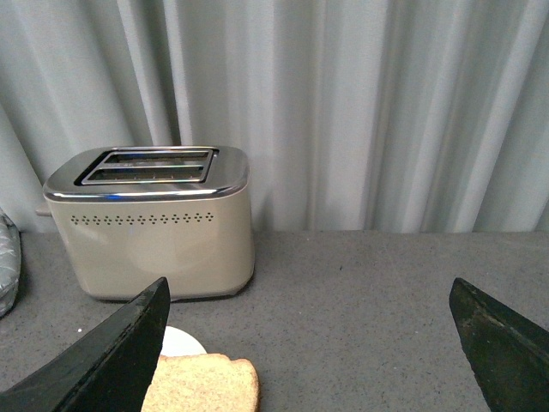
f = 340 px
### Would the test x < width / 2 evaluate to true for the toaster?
Yes

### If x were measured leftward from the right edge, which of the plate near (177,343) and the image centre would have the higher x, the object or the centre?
The object

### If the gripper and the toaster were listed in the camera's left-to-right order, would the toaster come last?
No

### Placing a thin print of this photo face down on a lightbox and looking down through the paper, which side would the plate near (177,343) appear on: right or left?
Right

